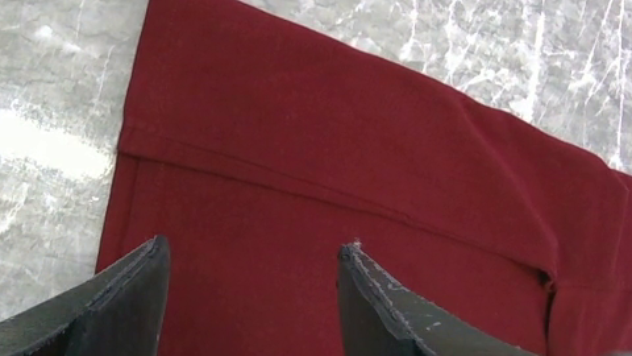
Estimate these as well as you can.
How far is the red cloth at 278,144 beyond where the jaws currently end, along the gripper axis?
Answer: about 14.1 cm
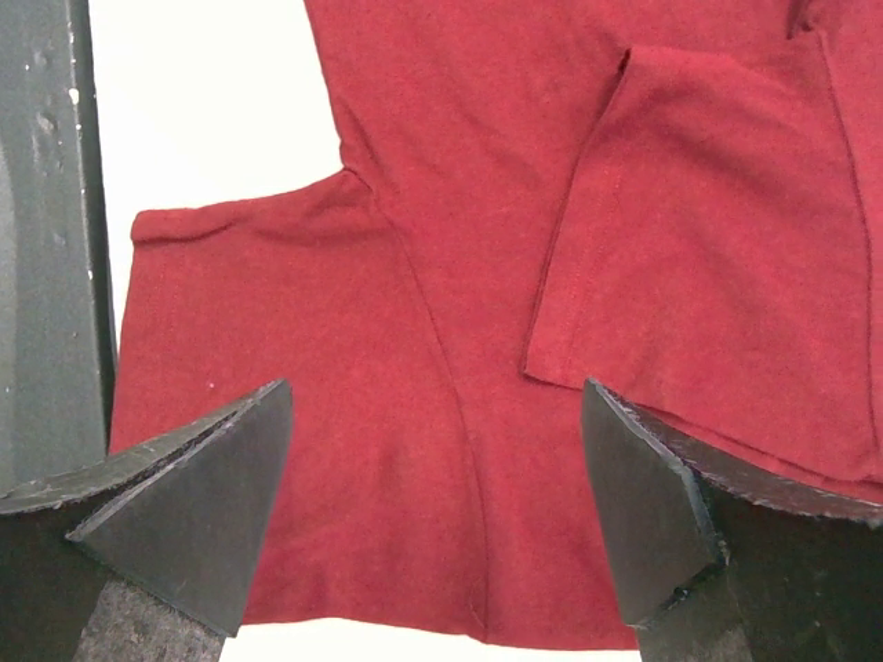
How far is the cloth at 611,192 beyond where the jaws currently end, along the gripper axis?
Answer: about 13.3 cm
